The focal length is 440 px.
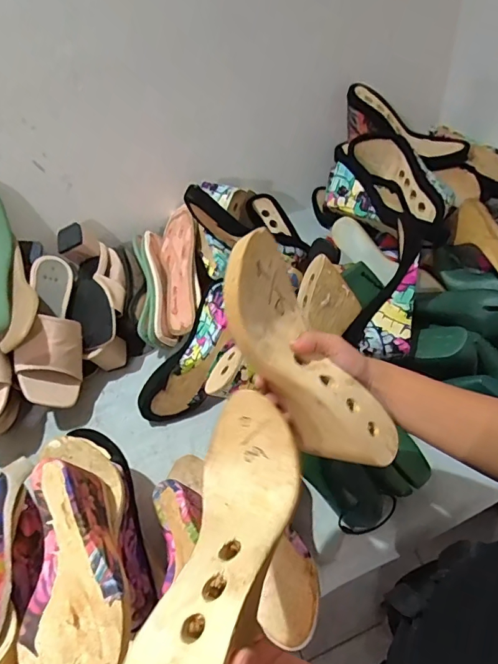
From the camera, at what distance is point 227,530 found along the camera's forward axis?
32.5 centimetres

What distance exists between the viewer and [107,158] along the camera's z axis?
828mm

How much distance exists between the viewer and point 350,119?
0.848 meters

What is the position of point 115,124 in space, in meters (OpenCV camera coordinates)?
(-0.213, -0.334, 0.803)

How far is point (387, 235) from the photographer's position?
74.4 cm

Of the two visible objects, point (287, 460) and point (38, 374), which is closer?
point (287, 460)

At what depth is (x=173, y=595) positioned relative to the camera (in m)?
0.275

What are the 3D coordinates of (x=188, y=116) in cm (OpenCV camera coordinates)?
(-9.8, -36.6, 83.1)

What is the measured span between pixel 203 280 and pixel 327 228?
31.5 cm

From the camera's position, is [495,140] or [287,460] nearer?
[287,460]

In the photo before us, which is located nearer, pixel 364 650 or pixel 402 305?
pixel 402 305

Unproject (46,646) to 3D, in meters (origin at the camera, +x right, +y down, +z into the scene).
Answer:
(-0.152, 0.237, 0.323)

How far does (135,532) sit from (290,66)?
752 millimetres

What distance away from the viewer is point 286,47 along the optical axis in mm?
759

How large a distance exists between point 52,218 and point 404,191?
0.613 meters

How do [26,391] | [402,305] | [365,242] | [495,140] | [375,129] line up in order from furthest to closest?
[495,140], [375,129], [365,242], [26,391], [402,305]

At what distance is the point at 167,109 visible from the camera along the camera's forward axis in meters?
0.812

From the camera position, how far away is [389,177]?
0.813 meters

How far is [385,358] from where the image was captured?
56.9 centimetres

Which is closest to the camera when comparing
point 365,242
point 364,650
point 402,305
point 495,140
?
point 402,305

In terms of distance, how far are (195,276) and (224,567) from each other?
0.539 m

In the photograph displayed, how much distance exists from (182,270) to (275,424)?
1.500ft

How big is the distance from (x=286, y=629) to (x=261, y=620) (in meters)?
0.027
